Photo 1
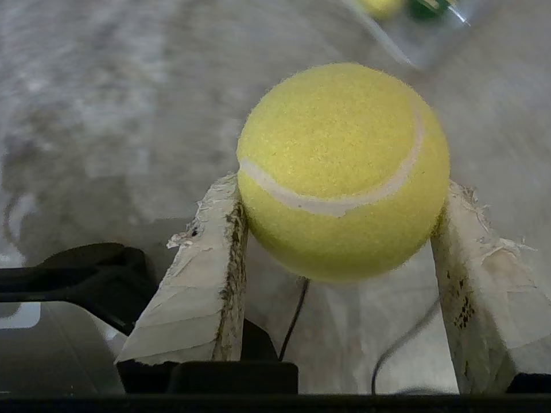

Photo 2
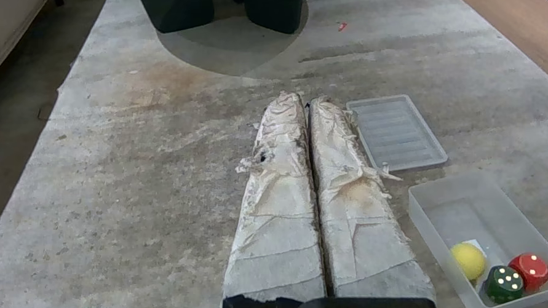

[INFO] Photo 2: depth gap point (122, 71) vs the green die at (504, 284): 67.5 centimetres.
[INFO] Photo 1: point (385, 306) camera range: 54.6 centimetres.
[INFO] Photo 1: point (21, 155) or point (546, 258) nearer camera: Point (546, 258).
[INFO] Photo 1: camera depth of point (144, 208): 56.6 centimetres.
